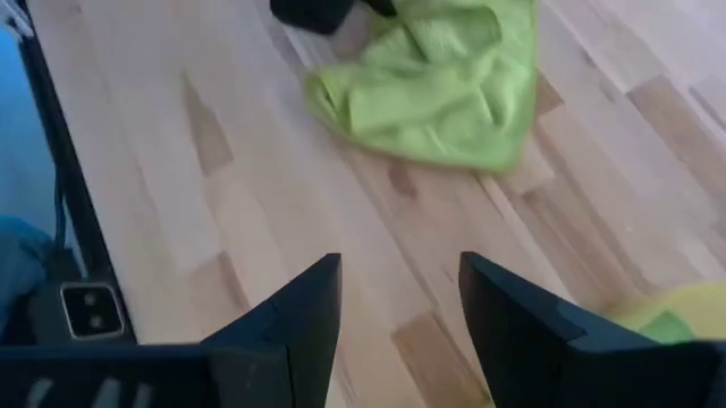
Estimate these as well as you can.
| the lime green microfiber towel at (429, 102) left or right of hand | right |
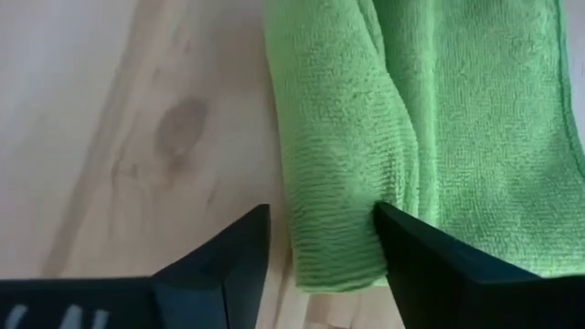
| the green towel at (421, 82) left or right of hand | right |
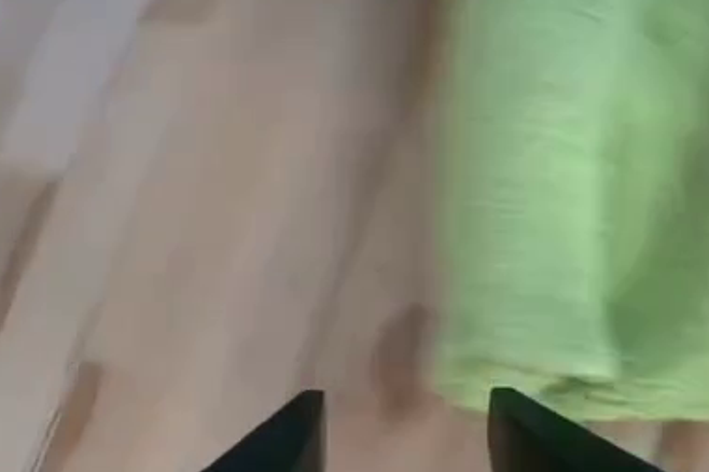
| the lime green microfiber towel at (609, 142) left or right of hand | right |
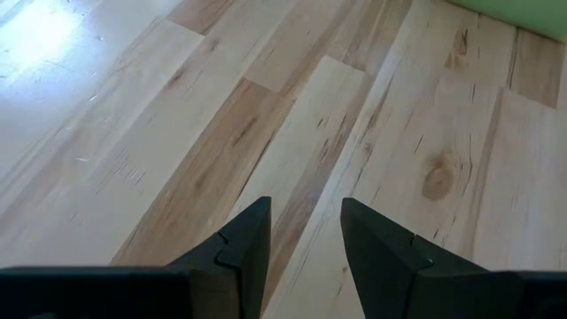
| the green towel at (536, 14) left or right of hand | right |
